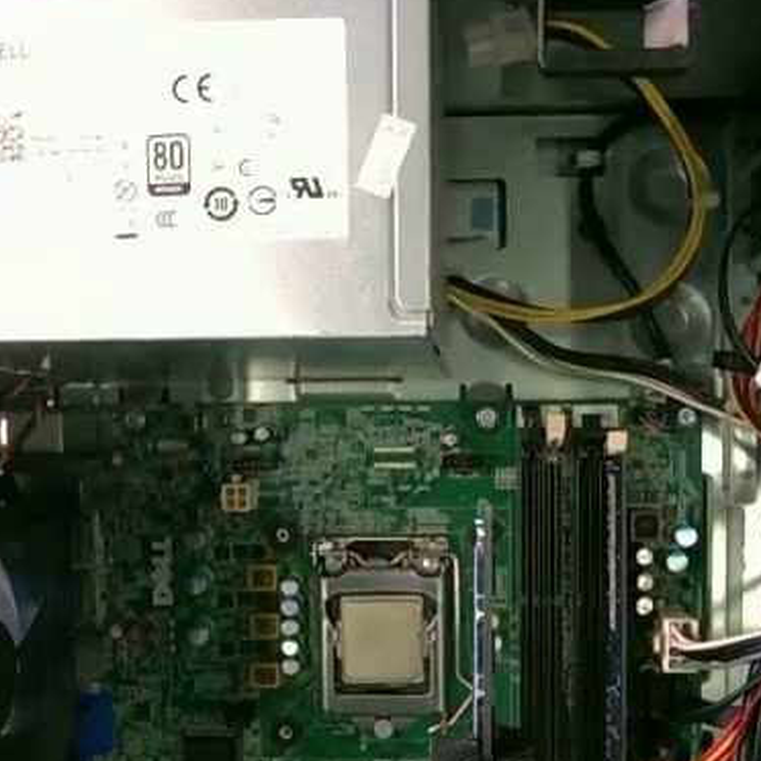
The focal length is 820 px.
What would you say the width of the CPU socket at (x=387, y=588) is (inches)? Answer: 1.8 inches
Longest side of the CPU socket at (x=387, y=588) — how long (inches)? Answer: 2.5 inches
